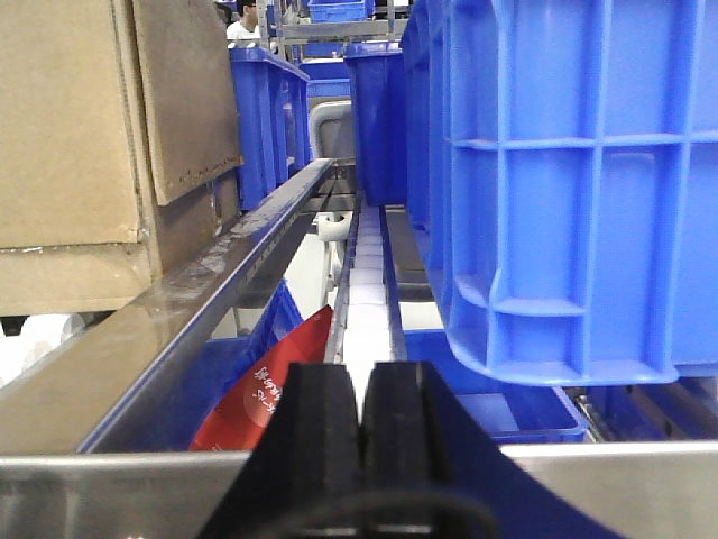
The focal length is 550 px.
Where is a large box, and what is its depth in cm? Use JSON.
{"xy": [118, 111], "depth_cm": 27.6}
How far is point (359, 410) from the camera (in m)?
0.096
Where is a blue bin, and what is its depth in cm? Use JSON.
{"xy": [375, 64], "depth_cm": 56.2}
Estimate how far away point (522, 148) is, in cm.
18.4
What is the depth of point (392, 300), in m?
0.326
